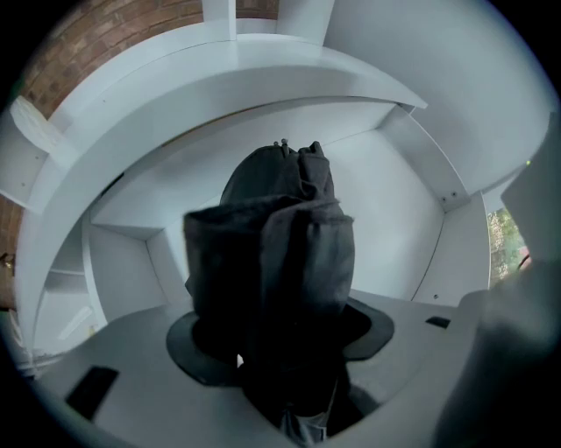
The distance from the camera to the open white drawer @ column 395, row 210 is 18.6 centimeters.
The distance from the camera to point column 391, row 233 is 17.4 centimeters.
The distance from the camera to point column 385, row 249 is 16.6 centimeters.
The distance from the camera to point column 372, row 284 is 15.3 centimeters.
